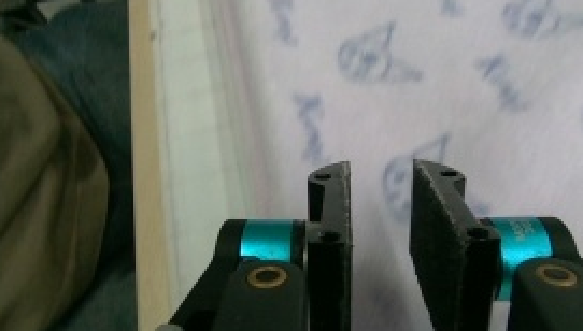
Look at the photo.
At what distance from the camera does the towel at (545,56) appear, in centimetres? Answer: 16.3 cm
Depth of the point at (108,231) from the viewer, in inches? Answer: 11.1 in
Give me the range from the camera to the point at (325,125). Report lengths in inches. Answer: 6.3 in
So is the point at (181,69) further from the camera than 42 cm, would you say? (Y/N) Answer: N
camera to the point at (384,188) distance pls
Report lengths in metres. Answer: 0.138 m
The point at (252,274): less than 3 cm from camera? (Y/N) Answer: N
